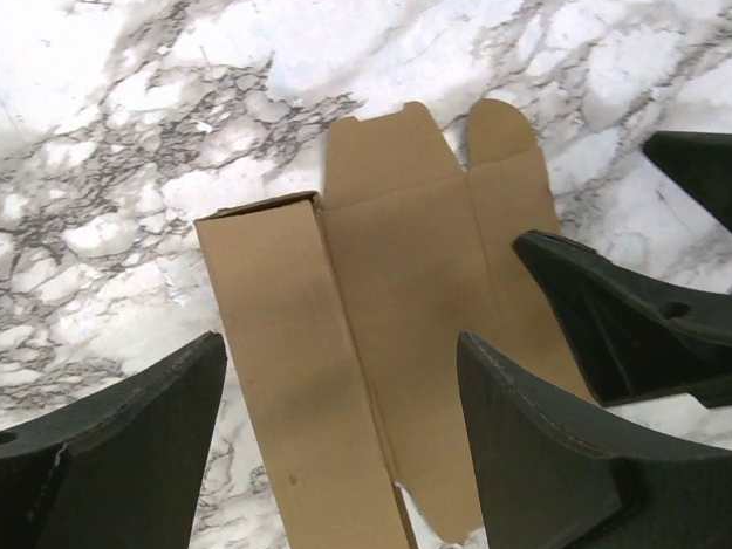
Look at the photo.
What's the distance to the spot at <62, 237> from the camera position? Looking through the camera, the spot at <62, 237> is about 27.9 centimetres away.
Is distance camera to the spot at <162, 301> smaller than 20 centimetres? no
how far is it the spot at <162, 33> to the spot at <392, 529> Between the spot at <162, 33> and the spot at <392, 529>, the distance is 28.0 centimetres.
